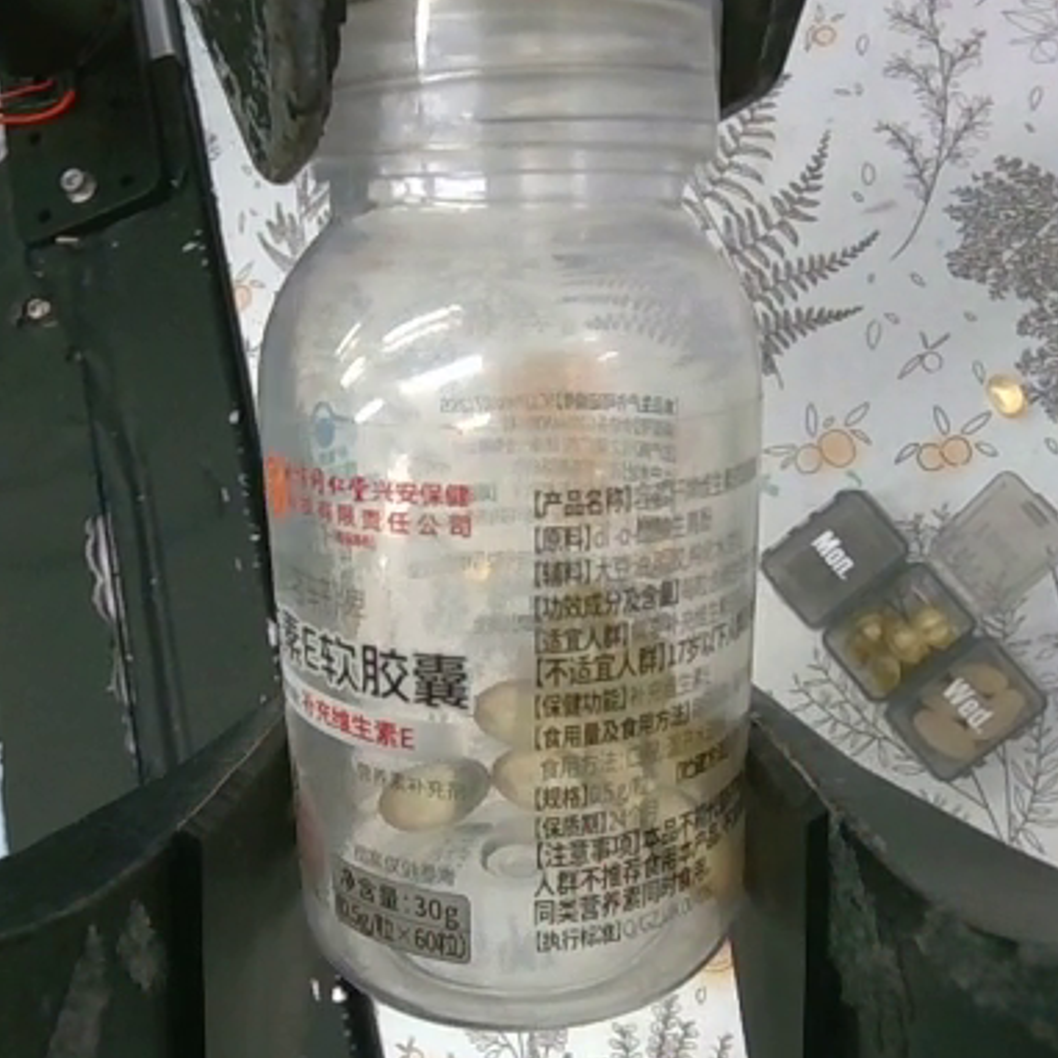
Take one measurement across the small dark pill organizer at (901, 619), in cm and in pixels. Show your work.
Real size ≈ 7.8 cm
Edge pixels: (868, 494), (1046, 705)
Size in pixels = √((1046 - 868)² + (705 - 494)²) = 276 px
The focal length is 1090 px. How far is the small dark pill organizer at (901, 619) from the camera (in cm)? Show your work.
Depth = focal length × real size / size in pixels = 1090 × 7.8 / 276 = 30.8 cm
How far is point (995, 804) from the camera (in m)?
0.320
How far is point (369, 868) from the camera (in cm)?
10.2
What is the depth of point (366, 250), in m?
0.095
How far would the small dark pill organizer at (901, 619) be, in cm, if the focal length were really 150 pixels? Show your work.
Depth = focal length × real size / size in pixels = 150 × 7.8 / 276 = 4.2 cm
